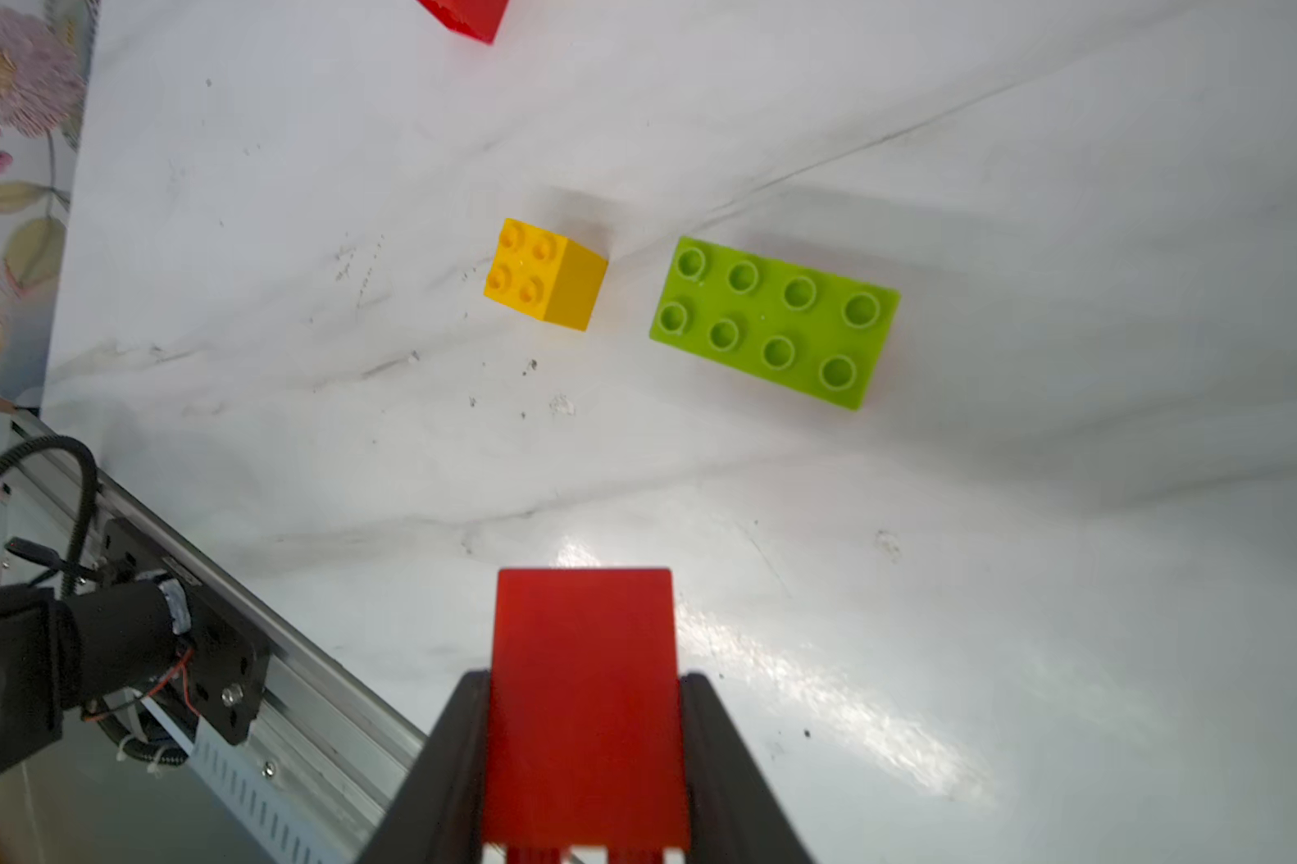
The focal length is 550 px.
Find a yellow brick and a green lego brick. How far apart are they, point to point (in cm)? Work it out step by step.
Yellow brick: at (543, 279), depth ~ 20.8 cm
Green lego brick: at (794, 324), depth ~ 15.4 cm
Difference in the image plane ~ 7.7 cm
Depth difference = 20.8 - 15.4 = 5.4 cm
Distance = sqrt(difference in the image plane**2 + depth difference**2) = sqrt(7.7**2 + 5.4**2) = 9.4 cm
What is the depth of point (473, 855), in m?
0.063
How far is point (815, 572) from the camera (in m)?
0.204
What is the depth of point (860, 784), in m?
0.197
